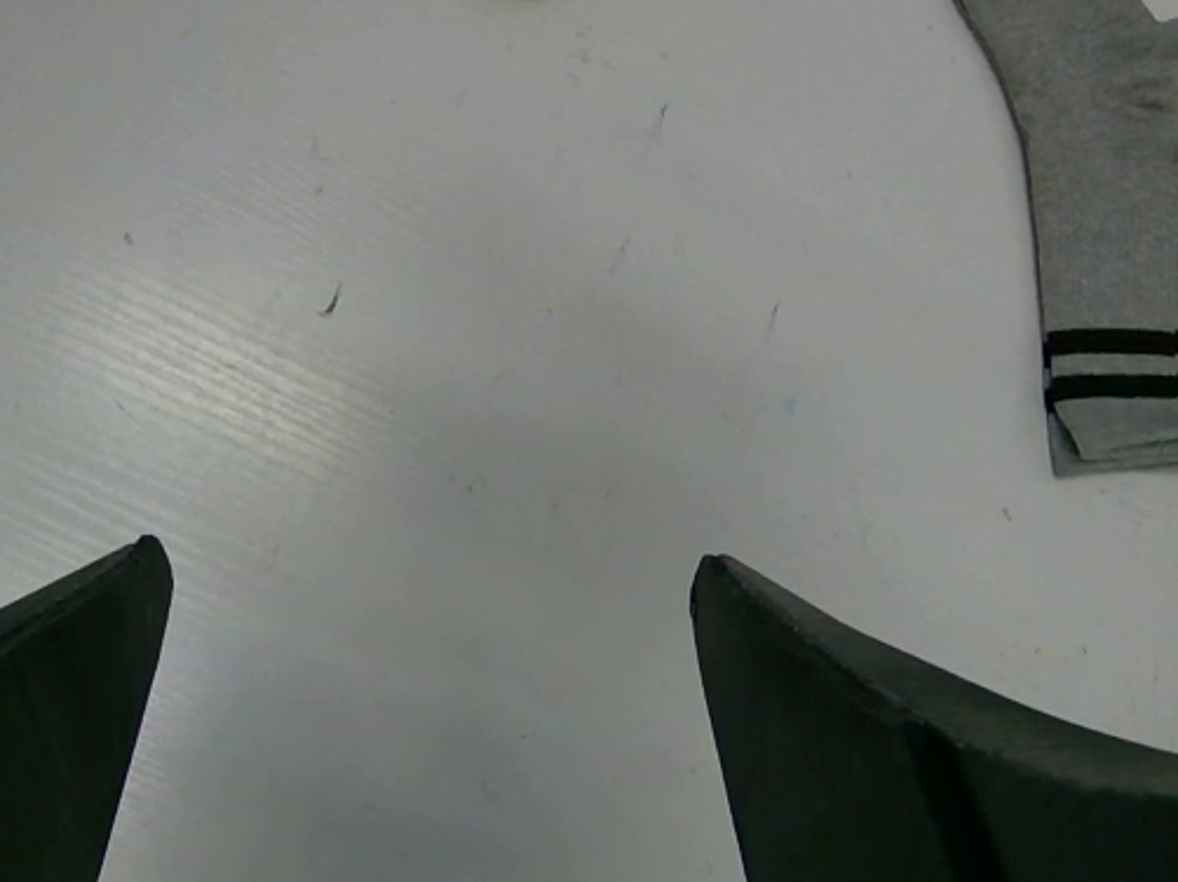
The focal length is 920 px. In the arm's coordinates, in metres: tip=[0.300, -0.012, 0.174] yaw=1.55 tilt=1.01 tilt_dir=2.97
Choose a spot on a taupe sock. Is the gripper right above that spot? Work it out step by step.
Taupe sock: at (1104, 83)
Where the gripper would land: (335, 567)
Offset right in the picture ≈ 0.310 m
Offset up in the picture ≈ 0.202 m
Picture right, in the arm's axes = (cos(yaw), sin(yaw)) = (cos(1.55), sin(1.55)) = (0.021, 1.000)
Picture up, in the arm's axes = (-sin(yaw), cos(yaw)) = (-1.000, 0.021)
Move = offset right × picture right + offset up × picture up = 0.310 × (0.021, 1.000) + 0.202 × (-1.000, 0.021) = (-0.195, 0.314) m
Goal = tip + move = (0.300, -0.012) + (-0.195, 0.314) = (0.105, 0.302) m
Length of the move = √((-0.195)² + 0.314²) = 0.370 m
Lined up (within 0.02 m)? 0.370 ≥ 0.02, so no
